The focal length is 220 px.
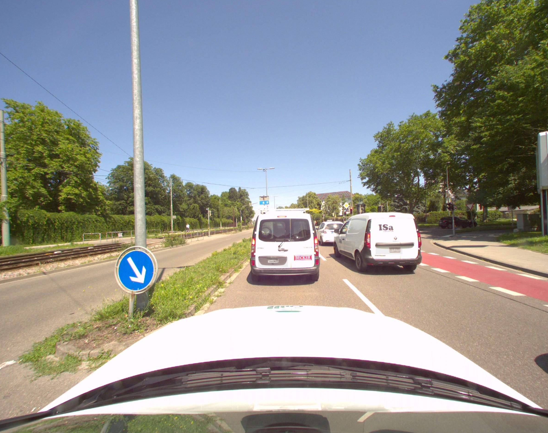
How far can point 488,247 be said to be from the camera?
10125 mm

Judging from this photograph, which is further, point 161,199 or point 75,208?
point 161,199

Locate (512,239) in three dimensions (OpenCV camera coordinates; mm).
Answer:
(13238, 1240, 11888)

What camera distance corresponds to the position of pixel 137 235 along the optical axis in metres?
33.7

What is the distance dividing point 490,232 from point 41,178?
4575 cm

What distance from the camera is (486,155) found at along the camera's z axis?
16405 mm

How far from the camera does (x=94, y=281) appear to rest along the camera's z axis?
6.61 meters

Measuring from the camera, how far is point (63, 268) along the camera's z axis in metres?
8.52

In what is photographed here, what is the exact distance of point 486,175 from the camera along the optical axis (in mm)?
18979

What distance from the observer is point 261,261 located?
5238 mm

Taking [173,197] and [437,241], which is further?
[173,197]

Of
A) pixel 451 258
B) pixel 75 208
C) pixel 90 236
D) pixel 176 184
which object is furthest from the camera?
pixel 176 184

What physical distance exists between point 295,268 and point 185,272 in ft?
9.95

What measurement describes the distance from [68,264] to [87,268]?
1903 millimetres

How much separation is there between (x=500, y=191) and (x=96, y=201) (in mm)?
39479

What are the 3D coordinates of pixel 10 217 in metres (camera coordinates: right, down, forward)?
(-20.52, 0.09, 18.16)

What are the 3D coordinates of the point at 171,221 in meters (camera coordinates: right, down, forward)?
(-19.70, 1.07, 43.87)

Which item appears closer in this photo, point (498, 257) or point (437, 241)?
point (498, 257)

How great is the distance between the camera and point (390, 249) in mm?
6088

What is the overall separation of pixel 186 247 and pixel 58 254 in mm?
7377

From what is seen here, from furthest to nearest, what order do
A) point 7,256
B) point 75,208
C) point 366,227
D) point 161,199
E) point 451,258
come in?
1. point 161,199
2. point 75,208
3. point 7,256
4. point 451,258
5. point 366,227

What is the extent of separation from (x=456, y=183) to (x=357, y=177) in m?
17.4

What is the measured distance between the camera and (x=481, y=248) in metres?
10.1
